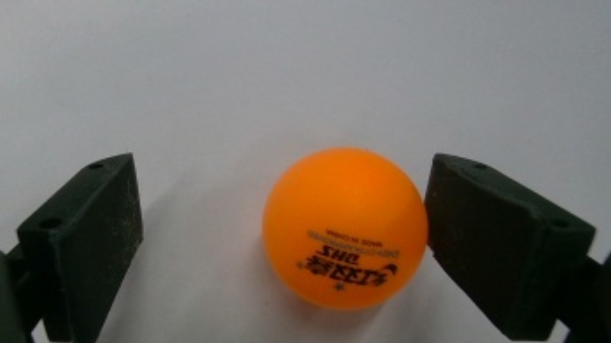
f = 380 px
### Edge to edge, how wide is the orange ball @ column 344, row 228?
about 4 centimeters

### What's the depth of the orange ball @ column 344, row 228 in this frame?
about 8 centimeters

